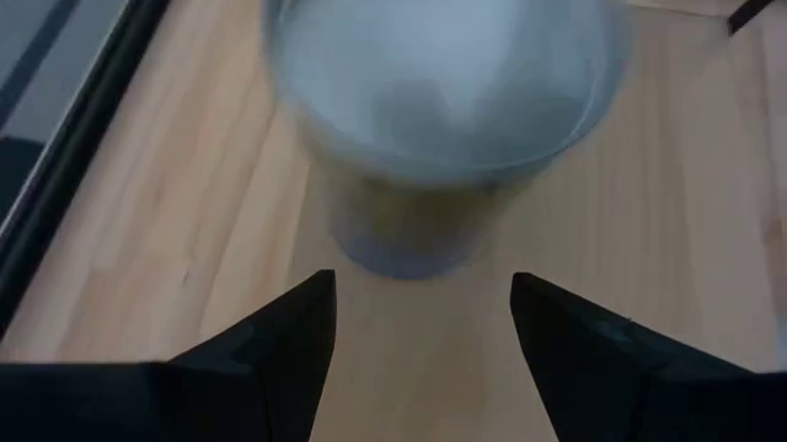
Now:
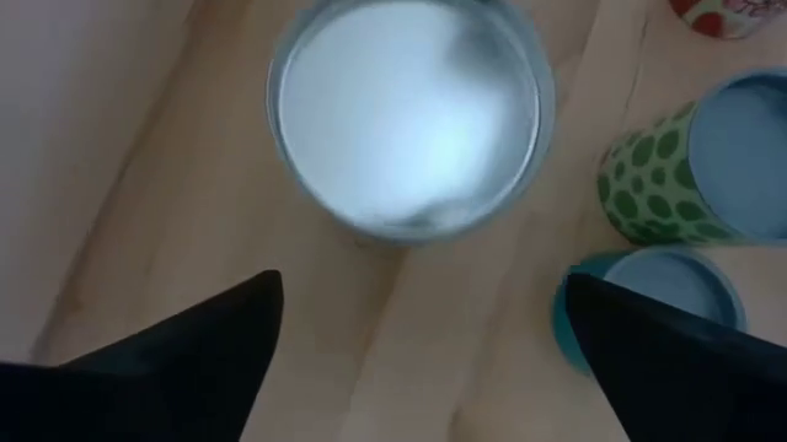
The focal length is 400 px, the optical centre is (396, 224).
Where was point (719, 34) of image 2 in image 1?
out of view
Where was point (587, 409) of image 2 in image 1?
out of view
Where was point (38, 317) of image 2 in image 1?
out of view
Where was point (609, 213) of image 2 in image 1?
out of view
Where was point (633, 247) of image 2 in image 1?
out of view
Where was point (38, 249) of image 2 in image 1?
out of view
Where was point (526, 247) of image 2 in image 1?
out of view
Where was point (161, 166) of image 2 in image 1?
out of view
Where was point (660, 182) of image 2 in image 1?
out of view
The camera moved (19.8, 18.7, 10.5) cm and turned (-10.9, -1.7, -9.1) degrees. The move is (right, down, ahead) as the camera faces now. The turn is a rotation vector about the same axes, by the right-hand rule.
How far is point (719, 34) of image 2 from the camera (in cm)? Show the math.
Match in image 1: out of view, so can't triangulate
Estimated depth ~ 20.1 cm
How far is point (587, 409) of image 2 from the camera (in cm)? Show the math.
Match in image 1: out of view, so can't triangulate
Estimated depth ~ 18.1 cm
